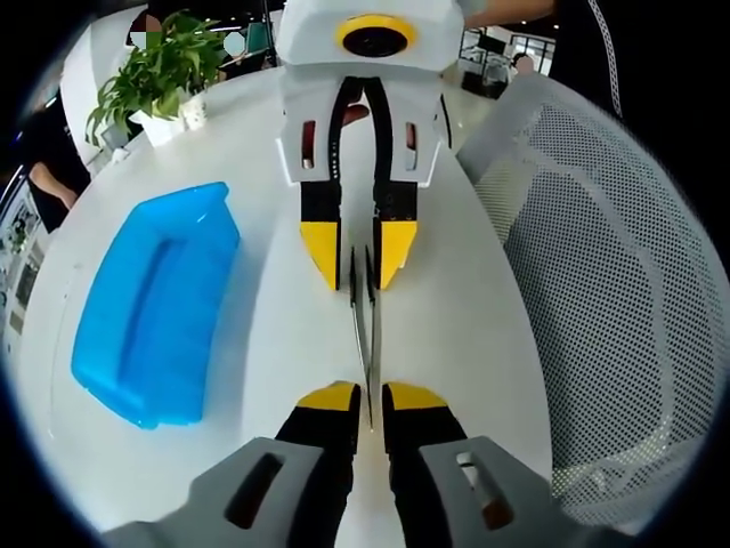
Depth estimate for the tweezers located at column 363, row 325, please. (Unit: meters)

0.145 m

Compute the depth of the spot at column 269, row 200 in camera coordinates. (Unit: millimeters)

210 mm

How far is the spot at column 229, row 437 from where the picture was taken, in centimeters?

10.0 cm

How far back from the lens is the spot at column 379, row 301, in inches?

6.1 in

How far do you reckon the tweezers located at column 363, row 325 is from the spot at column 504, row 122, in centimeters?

27.1 cm

